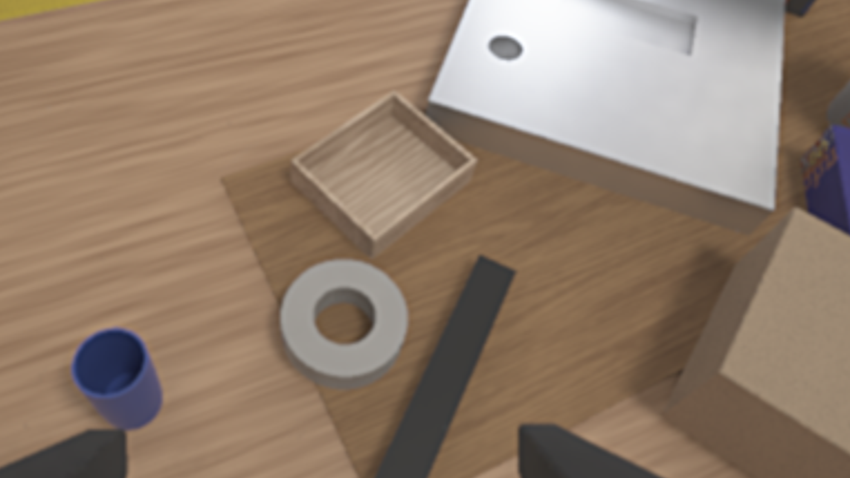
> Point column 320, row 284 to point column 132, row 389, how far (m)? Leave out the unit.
0.107
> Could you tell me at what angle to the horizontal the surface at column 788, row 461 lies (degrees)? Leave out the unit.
90
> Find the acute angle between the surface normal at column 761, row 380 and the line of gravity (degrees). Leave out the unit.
1
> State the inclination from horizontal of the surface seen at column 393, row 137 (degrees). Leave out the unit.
1
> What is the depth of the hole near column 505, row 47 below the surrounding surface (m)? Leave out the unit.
0.020
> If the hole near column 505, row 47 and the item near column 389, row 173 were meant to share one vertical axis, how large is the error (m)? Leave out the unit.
0.118
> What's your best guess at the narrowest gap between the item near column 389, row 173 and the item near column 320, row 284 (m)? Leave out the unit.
0.014
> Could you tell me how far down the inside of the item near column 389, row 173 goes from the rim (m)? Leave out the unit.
0.019
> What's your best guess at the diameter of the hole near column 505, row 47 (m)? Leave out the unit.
0.024
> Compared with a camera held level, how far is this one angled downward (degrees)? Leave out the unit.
58
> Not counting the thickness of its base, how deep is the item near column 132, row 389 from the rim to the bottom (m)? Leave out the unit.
0.049
